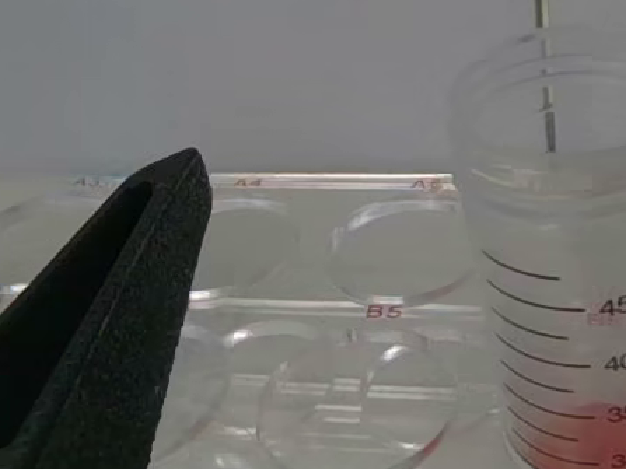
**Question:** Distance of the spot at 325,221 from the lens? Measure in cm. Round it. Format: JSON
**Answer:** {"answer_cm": 30}

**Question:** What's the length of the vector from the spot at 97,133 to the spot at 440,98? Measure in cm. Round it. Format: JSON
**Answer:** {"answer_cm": 13}

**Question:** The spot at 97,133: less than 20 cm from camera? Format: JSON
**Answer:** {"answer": false}

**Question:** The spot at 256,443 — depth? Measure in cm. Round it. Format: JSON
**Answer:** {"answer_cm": 23}

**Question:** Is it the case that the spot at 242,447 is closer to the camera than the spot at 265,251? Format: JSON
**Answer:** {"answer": true}

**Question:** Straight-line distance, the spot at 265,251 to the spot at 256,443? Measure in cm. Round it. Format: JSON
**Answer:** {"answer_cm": 7}

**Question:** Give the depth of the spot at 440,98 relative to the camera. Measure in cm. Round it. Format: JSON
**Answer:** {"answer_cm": 29}

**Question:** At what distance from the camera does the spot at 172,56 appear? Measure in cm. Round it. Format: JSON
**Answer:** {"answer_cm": 31}

